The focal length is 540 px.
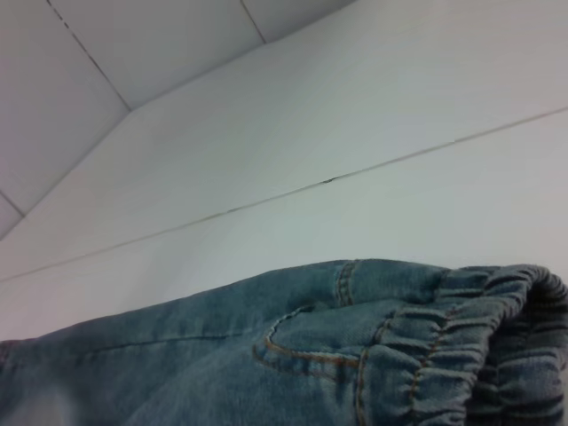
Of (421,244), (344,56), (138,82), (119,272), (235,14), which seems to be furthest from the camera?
(138,82)

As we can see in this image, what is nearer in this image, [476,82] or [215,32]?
[476,82]

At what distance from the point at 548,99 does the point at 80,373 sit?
0.408 meters

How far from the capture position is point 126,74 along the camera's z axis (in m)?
1.140

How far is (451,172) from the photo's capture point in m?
0.387

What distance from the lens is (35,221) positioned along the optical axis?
0.914 metres

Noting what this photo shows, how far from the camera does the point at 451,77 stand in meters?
0.510

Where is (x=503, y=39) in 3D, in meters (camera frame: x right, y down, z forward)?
(0.204, -0.167, 0.516)

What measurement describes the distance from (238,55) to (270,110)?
386 mm

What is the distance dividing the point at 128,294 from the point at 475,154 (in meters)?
0.332

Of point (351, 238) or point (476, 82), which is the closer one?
point (351, 238)

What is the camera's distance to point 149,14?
40.86 inches

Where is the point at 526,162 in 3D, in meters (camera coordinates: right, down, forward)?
(0.154, -0.034, 0.352)

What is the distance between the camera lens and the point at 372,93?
0.582 meters

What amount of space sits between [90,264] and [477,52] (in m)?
0.474

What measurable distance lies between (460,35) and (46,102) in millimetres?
790

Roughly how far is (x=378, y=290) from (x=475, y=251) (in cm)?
7.8

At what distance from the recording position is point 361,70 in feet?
2.158

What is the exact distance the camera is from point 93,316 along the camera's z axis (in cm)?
51.0

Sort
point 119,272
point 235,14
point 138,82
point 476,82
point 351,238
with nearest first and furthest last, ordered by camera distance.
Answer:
1. point 351,238
2. point 476,82
3. point 119,272
4. point 235,14
5. point 138,82

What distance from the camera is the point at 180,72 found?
1.109 meters

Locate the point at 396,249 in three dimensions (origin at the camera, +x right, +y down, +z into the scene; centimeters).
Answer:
(7.0, 2.3, 35.0)
